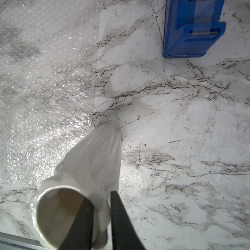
Relative to the camera, the blue tape dispenser at (x=190, y=28) sits at a depth of 17.7 cm.
Point (x=57, y=35) lies at roughly 24.0 cm from the camera.
The distance between the camera and point (x=27, y=51) comes out to 24.4 cm.
Point (x=32, y=140) has a depth from the camera of 26.4 cm.
The distance between the camera and point (x=144, y=199) comes out to 27.5 cm.
Looking through the camera, point (x=86, y=127) is about 26.0 cm away.
